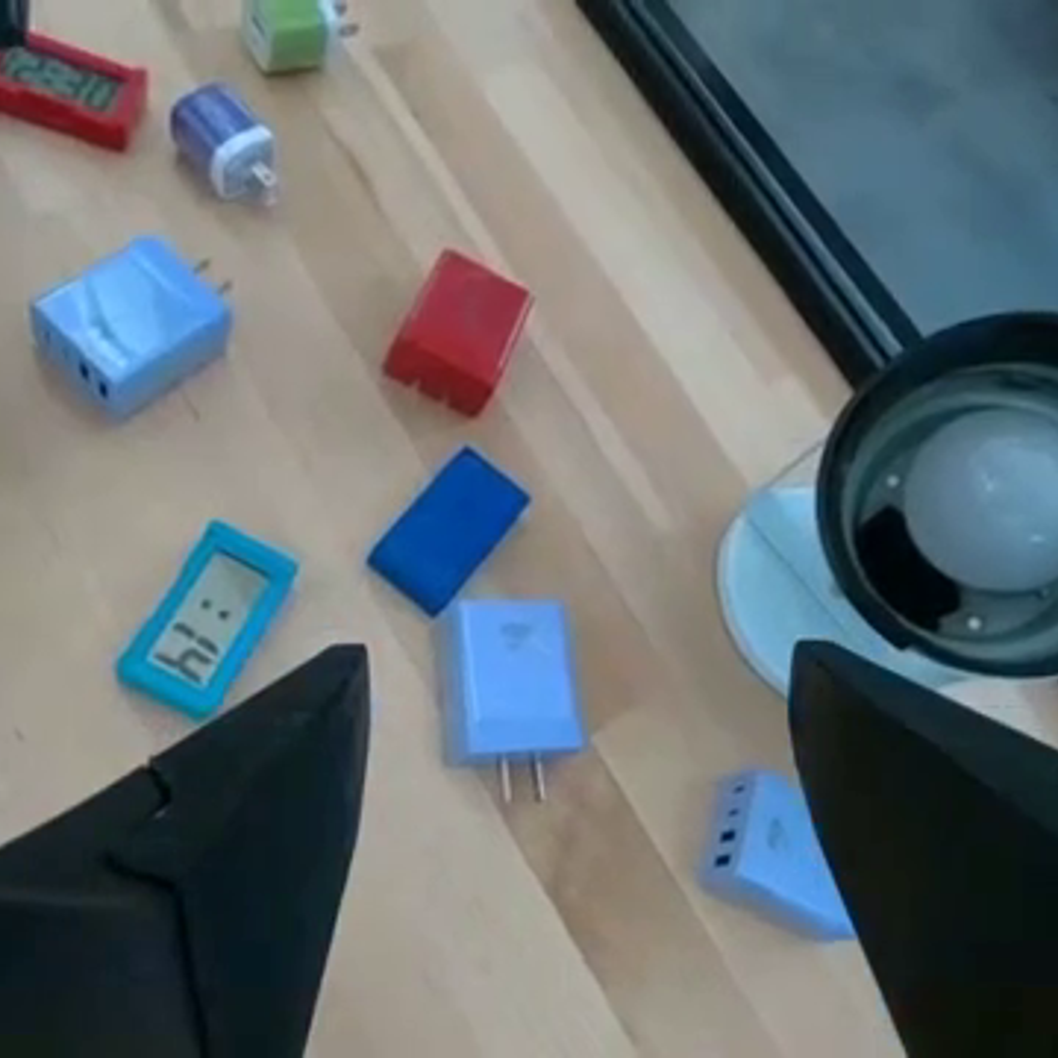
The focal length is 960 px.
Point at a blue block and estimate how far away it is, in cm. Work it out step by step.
Pixel: (430, 553)
Edges: (397, 590), (498, 471)
Size in the image = √((498 − 397)² + (590 − 471)²) = 156 px
Real size ≈ 6.3 cm
Distance from the camera = focal length × real size / size in the image = 960 × 6.3 / 156 = 38.8 cm
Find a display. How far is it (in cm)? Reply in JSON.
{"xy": [45, 83], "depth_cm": 38.7}
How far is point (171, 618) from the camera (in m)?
0.321
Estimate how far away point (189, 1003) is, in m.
0.060
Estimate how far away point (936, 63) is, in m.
2.340
